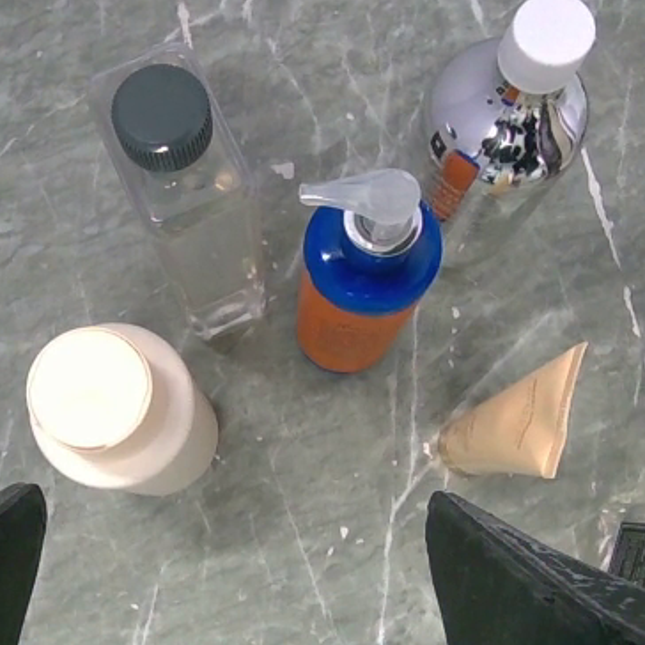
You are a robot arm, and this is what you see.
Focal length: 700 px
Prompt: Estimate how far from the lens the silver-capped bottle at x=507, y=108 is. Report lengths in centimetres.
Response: It's roughly 28.5 centimetres from the lens.

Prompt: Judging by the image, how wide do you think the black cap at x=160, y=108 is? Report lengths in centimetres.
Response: I'd estimate 3.5 centimetres.

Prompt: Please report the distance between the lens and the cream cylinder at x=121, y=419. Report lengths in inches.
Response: Around 9.9 inches.

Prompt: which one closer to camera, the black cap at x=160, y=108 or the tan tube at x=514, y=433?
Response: I'd say the black cap.

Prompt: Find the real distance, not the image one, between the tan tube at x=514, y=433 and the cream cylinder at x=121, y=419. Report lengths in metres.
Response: 0.161 metres

